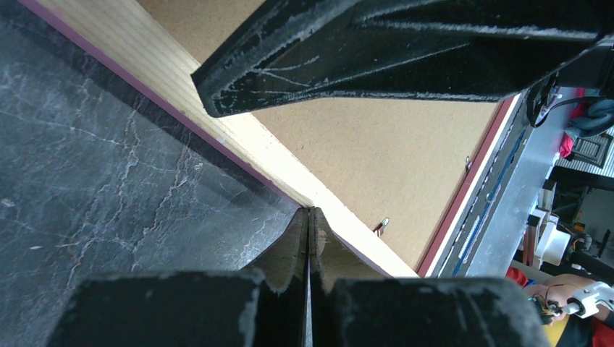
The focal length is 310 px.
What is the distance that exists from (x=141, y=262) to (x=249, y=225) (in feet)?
0.157

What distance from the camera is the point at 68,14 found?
80 millimetres

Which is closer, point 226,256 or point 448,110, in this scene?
point 226,256

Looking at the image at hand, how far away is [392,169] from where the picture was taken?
0.221 metres

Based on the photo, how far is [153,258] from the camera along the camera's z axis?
119mm

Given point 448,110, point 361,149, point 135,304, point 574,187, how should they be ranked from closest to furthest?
point 135,304
point 361,149
point 448,110
point 574,187

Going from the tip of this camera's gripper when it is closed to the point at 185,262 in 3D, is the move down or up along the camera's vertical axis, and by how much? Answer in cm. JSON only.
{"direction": "down", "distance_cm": 1.8}

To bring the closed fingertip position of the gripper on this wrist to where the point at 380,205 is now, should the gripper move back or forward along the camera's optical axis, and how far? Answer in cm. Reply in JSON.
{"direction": "forward", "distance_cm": 7.5}

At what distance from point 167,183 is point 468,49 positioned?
0.105m

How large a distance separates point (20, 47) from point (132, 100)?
2.8 cm

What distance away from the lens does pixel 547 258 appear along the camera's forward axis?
3.428ft

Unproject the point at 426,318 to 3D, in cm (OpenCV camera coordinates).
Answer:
(1.1, 1.4, 3.1)

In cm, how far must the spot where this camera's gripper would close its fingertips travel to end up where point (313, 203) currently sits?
1.4

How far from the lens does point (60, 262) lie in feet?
0.320

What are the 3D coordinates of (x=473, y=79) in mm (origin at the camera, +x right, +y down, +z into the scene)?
(41, -24, 78)

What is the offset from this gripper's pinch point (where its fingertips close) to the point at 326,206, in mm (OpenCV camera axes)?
(10, -1, 21)

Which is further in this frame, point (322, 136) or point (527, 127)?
point (527, 127)

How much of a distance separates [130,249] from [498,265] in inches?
30.79

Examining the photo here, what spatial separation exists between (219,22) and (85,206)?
0.076 meters

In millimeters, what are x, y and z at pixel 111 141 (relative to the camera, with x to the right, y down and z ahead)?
(-63, -10, 98)

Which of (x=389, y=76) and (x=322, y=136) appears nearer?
(x=389, y=76)

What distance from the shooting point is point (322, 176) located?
0.172 m

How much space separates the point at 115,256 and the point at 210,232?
0.036 metres

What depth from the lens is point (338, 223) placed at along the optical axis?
0.590ft

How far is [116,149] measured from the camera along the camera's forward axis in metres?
0.100

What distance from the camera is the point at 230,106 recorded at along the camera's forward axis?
0.066 meters

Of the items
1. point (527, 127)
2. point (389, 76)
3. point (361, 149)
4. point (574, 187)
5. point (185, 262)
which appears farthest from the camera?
point (574, 187)
